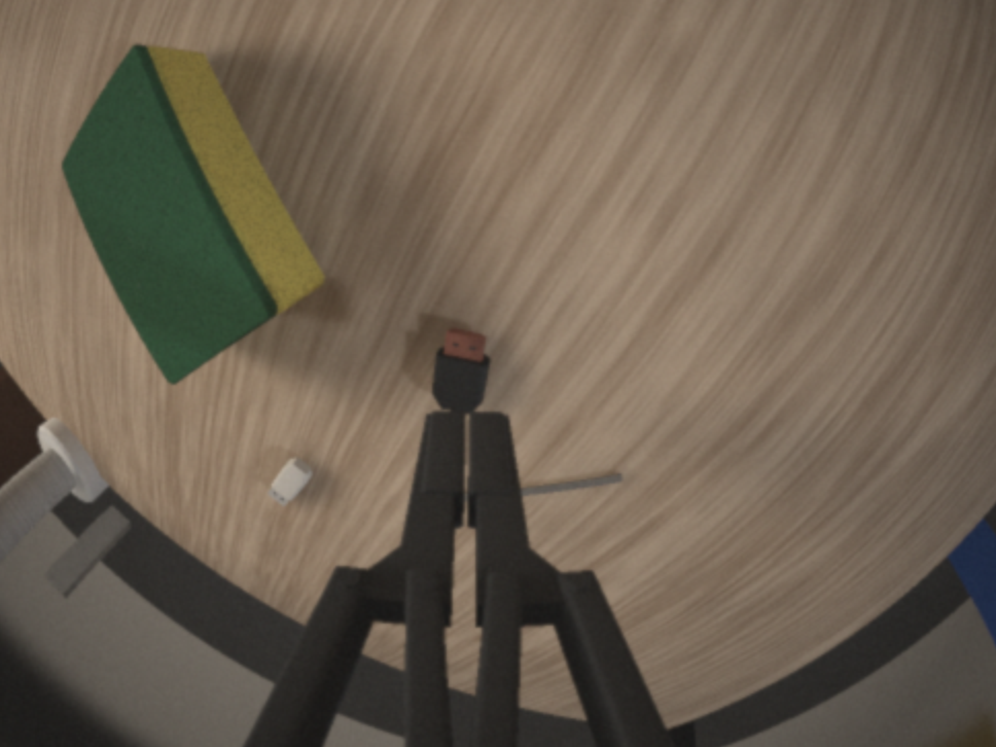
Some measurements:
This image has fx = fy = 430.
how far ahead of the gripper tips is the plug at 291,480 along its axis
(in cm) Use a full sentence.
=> The along-axis distance from the fingertips to the plug at 291,480 works out to 4 centimeters.
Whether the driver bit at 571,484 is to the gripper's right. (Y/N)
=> Y
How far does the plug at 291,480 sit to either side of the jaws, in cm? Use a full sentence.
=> The left/right displacement of the plug at 291,480 relative to the tool tip is 9 centimeters left.
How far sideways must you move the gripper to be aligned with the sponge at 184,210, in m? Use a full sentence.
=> The lateral move that lines the hand up with the sponge at 184,210 is 0.09 meters left.
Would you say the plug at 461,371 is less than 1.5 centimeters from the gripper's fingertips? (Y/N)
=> N
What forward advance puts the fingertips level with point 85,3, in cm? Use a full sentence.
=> Along the tool axis, point 85,3 sits beyond the tool tip by 10 centimeters.
